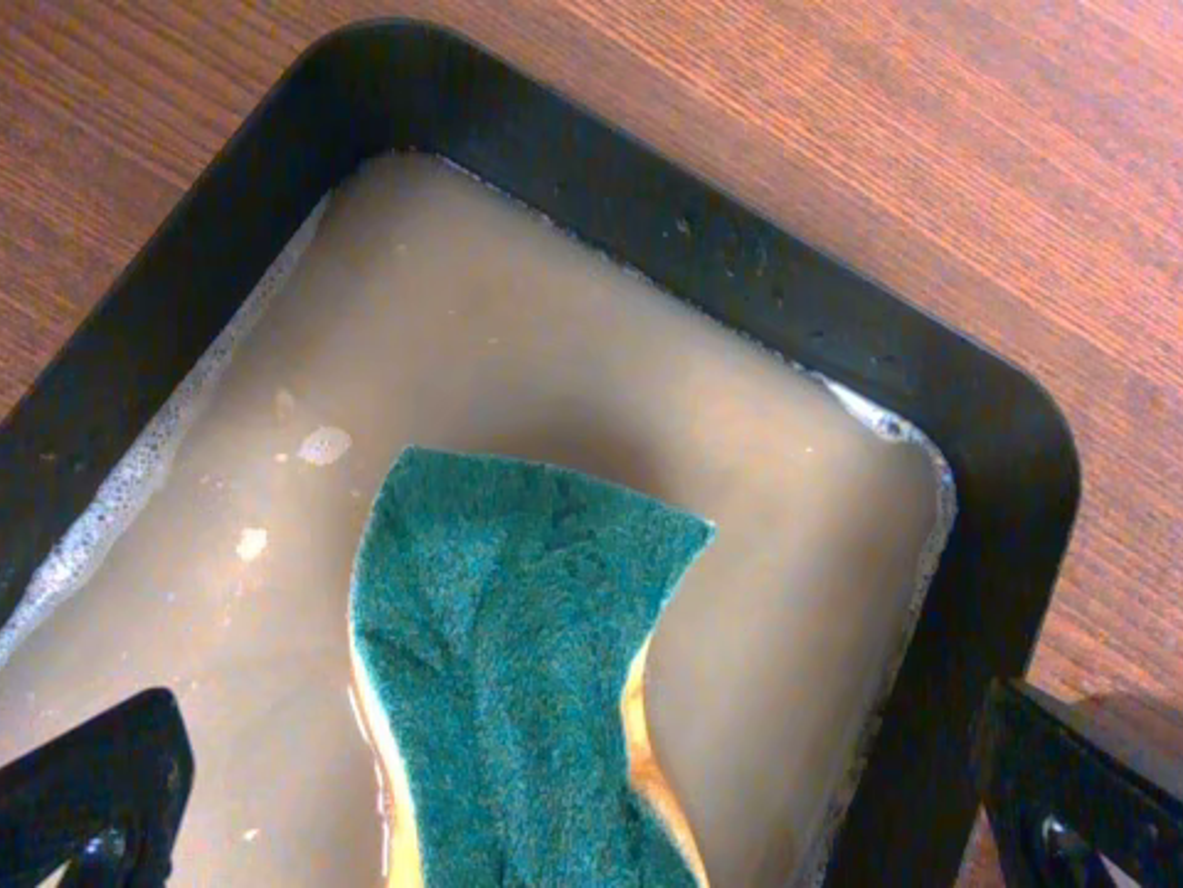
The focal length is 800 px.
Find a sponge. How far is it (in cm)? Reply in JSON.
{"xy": [523, 558], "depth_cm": 15.5}
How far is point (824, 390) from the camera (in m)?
0.209
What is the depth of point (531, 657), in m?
0.152
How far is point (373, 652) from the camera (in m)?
0.150
